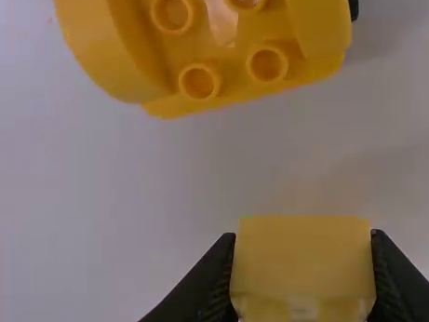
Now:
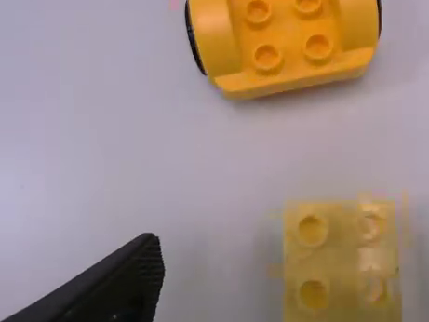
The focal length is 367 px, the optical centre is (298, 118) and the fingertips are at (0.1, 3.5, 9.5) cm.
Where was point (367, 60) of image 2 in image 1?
[336, 67]
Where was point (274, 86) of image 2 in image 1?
[215, 103]
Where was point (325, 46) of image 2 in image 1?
[277, 60]
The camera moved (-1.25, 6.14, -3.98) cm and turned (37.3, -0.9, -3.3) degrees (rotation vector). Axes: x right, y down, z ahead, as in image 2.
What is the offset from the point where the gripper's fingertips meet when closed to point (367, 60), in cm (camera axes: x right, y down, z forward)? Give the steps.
Match in image 1: (336, 67)
Lens distortion: small
Corrected for the turn = (336, 67) rotated by (-37.3, 0.9, 3.3) degrees = (343, 328)
Shift in y = 328 - 60 = 268 px
Pixels from centre = 328 - 118 = 210 px
Depth = (focal length · move down - pixels from centre · move ahead) / shift = (367 · 6.14 - 210 · (-3.98)) / 268 = (2253.38 - (-835.8)) / 268 = 3089.18 / 268 = 11.5 cm
Right of the camera = (x - centre x) · depth / focal length = (367 - 298) · 11.5 / 367 = 2.2 cm
Down from the camera = (y - centre y) · depth / focal length = (60 - 118) · 11.5 / 367 = -1.8 cm
From the fingertips = (right, down, depth) - fingertips = (2.2, -1.8, 11.5) - (0.1, 3.5, 9.5) = (2.1, -5.3, 2.0) cm
Would the fingertips close on that exact spot? no
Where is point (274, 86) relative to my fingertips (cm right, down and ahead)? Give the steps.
Match in image 1: (215, 103)
Lens distortion: small
Corrected for the turn = (215, 103) rotated by (-37.3, 0.9, 3.3) degrees = (197, 368)
Shift in y = 368 - 86 = 282 px
Pixels from centre = 368 - 118 = 250 px
Depth = (focal length · move down - pixels from centre · move ahead) / shift = (367 · 6.14 - 250 · (-3.98)) / 282 = (2253.38 - (-995)) / 282 = 3248.38 / 282 = 11.5 cm
Right of the camera = (x - centre x) · depth / focal length = (274 - 298) · 11.5 / 367 = -0.8 cm
Down from the camera = (y - centre y) · depth / focal length = (86 - 118) · 11.5 / 367 = -1.0 cm
From the fingertips = (right, down, depth) - fingertips = (-0.8, -1.0, 11.5) - (0.1, 3.5, 9.5) = (-0.9, -4.5, 2.0) cm
Would the fingertips close on that exact spot? no
